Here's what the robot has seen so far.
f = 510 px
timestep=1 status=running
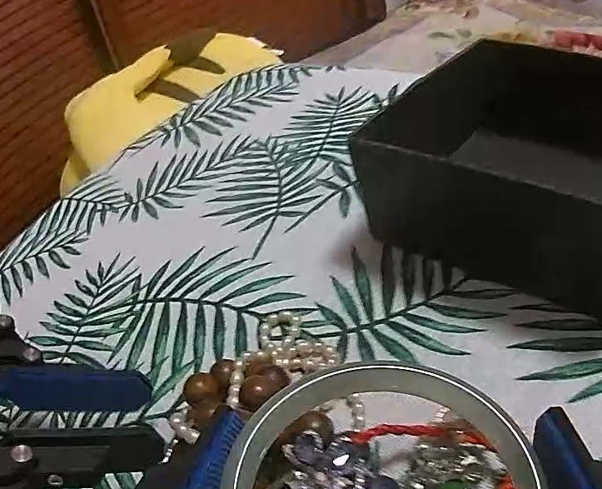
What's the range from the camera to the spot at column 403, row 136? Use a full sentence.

The spot at column 403, row 136 appears at a camera distance of 23.8 centimeters.

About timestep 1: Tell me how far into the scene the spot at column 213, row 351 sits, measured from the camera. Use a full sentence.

From the lens, the spot at column 213, row 351 is about 22.1 centimeters away.

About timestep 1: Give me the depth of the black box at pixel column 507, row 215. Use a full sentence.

The distance between the camera and the black box at pixel column 507, row 215 comes out to 17.4 centimeters.

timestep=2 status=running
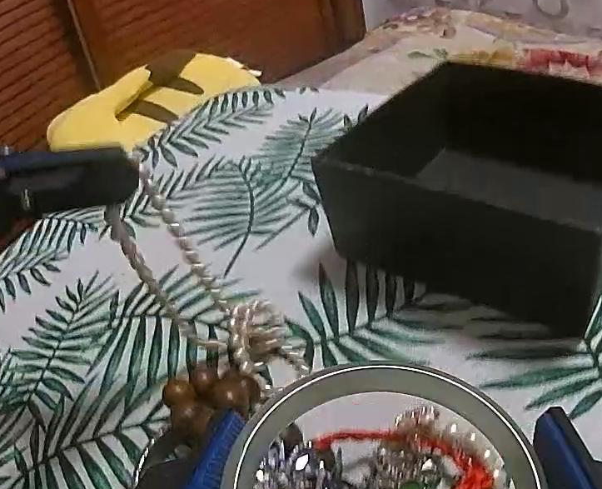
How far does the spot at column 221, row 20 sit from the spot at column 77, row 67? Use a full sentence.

As the crow flies, the spot at column 77, row 67 to the spot at column 221, row 20 is 35.3 centimeters.

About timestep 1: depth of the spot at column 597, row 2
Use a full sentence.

The spot at column 597, row 2 lies at roughly 162.6 centimeters from the camera.

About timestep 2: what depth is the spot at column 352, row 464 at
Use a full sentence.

The spot at column 352, row 464 sits 16.8 centimeters from the camera.

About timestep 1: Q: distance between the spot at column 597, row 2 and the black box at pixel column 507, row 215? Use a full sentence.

As the crow flies, the spot at column 597, row 2 to the black box at pixel column 507, row 215 is 204.5 centimeters.

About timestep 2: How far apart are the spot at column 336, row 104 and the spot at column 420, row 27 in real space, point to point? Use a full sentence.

The direct distance between the spot at column 336, row 104 and the spot at column 420, row 27 works out to 105.6 centimeters.

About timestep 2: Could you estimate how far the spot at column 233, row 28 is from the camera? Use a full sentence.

The spot at column 233, row 28 is at a depth of 112.0 centimeters.

